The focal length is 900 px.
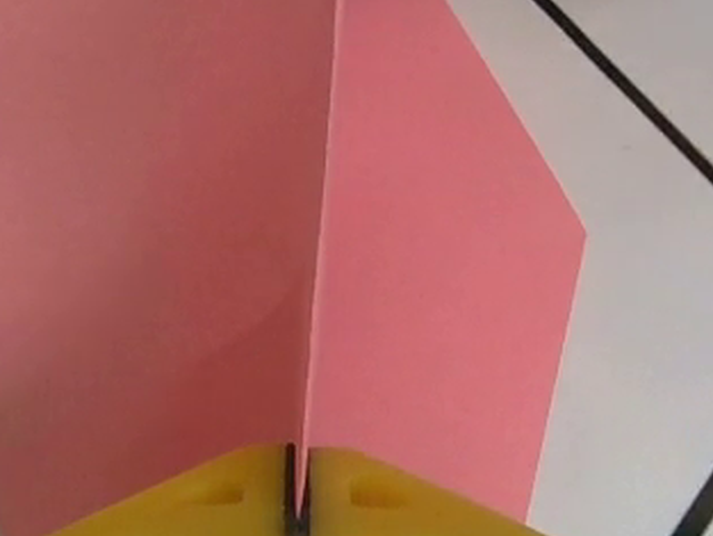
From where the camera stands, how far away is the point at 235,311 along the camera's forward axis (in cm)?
12.5

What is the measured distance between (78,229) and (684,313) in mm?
100

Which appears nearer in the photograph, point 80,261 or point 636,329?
point 80,261

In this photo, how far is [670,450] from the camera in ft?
0.481

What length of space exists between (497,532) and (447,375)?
59mm

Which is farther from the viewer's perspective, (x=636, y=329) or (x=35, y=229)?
(x=636, y=329)

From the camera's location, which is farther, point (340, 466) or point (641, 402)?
point (641, 402)

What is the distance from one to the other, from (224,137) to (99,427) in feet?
0.149

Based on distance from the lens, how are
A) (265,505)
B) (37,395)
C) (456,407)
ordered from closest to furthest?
(265,505) → (37,395) → (456,407)

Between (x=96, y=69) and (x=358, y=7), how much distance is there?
0.048 metres

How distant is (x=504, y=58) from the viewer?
162mm

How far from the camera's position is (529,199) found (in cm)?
15.3

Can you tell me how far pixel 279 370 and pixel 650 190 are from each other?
79mm

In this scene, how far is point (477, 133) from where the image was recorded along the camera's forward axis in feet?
0.503

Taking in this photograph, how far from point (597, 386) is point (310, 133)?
0.195 feet

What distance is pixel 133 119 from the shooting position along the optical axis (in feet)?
0.425

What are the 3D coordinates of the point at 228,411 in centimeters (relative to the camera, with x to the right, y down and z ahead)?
(-1.7, 1.9, 12.1)

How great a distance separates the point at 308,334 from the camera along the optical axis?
0.415 feet

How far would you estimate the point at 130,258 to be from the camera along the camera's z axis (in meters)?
0.123

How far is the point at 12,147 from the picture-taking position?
0.401ft

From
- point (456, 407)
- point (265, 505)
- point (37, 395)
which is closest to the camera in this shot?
point (265, 505)

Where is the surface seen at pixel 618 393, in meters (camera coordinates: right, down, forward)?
(0.040, 0.019, 0.147)

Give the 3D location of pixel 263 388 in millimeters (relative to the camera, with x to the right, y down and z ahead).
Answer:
(-13, 16, 123)
